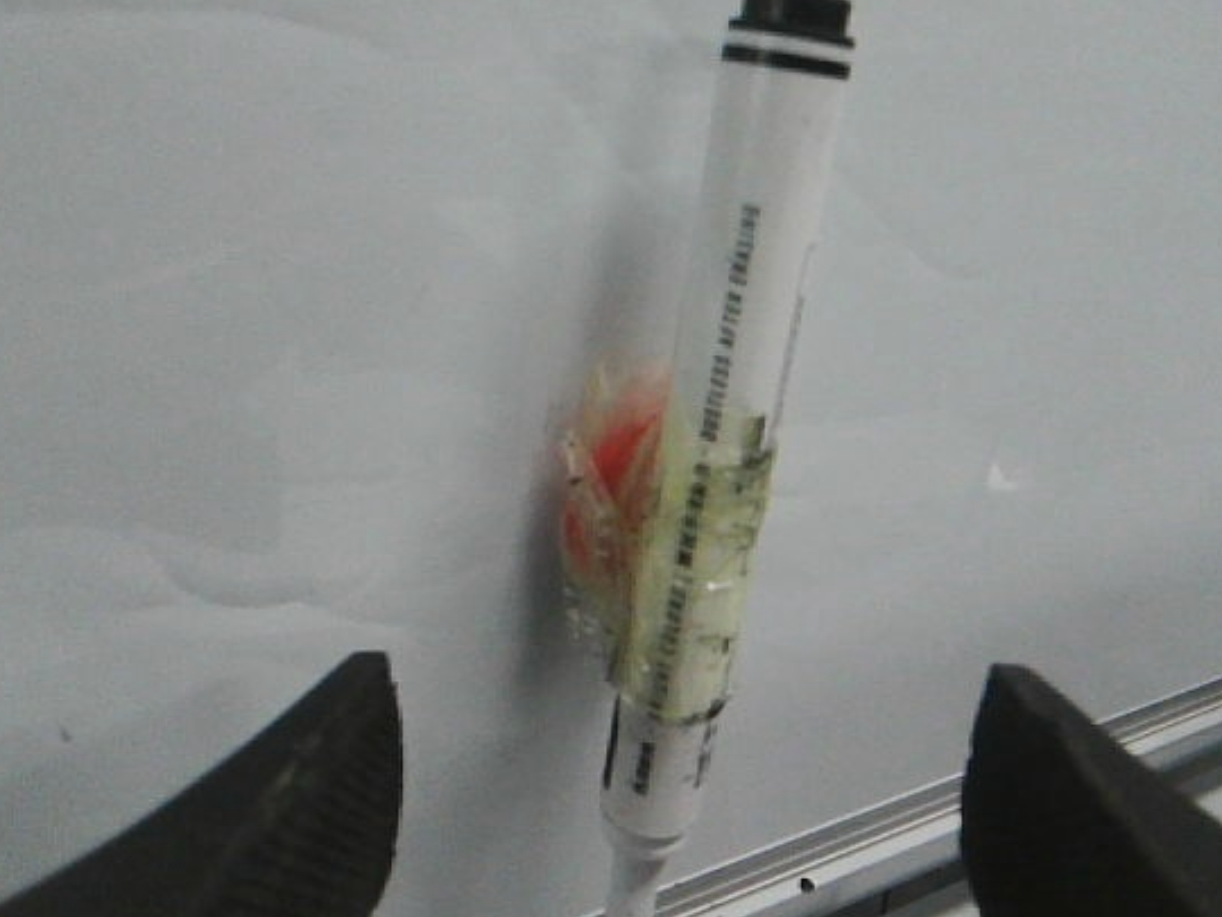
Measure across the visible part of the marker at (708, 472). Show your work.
True size ≈ 1.5 cm
Opposite edges: (656, 463), (768, 484)
Apparent size = sqrt((768 - 656)^2 + (484 - 463)^2) = 114 px
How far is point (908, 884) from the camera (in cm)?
24.6
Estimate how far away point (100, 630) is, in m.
0.141
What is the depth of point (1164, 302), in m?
0.212
